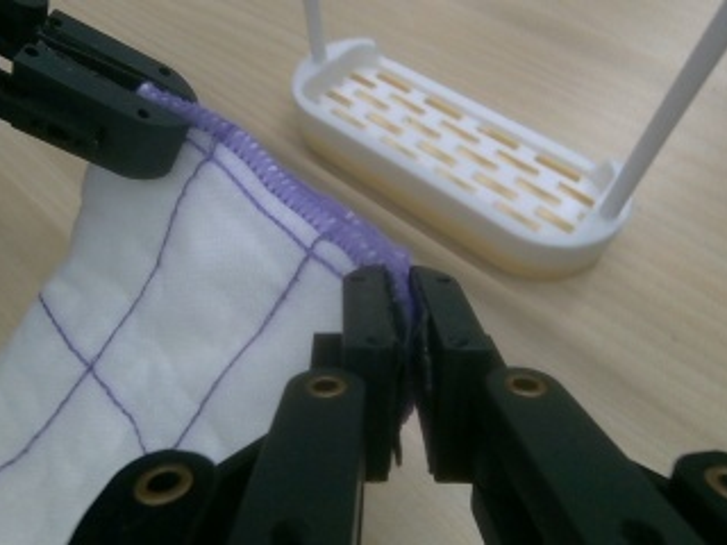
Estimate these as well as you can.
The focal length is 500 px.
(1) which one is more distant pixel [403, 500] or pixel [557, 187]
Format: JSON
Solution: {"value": "pixel [557, 187]"}
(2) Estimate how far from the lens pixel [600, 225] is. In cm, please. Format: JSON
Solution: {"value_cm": 19.3}
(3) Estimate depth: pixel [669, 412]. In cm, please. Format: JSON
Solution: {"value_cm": 18.1}
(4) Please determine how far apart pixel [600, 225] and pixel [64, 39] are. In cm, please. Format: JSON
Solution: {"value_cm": 18.9}
